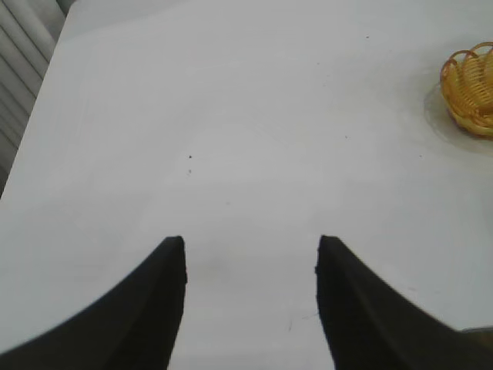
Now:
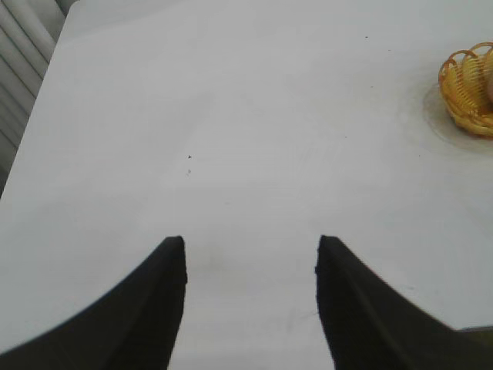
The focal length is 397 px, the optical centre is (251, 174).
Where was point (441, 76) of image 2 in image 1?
[442, 76]
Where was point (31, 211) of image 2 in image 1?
[30, 211]
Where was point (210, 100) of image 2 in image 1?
[210, 100]
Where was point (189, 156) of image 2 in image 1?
[190, 156]
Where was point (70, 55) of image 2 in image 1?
[70, 54]
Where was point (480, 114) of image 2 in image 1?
[481, 114]
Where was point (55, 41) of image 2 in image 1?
[55, 41]
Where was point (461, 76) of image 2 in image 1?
[462, 76]
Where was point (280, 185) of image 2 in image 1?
[280, 185]
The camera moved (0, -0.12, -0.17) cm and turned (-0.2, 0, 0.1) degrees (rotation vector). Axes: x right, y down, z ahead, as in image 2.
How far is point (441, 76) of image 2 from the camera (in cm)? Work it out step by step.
In image 1: (442, 76)
Lens distortion: small
Without the rotation = (442, 76) rotated by (0.2, 0, -0.1) degrees = (442, 74)
Parallax in y = 74 - 76 = -2 px, too small to triangulate
Depth by eye ≈ 43.0 cm
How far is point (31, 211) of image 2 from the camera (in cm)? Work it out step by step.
In image 1: (30, 211)
Lens distortion: small
Without the rotation = (30, 211) rotated by (0.2, 0, -0.1) degrees = (30, 210)
Parallax in x = 30 - 31 = -1 px, too small to triangulate
Depth by eye ≈ 41.3 cm
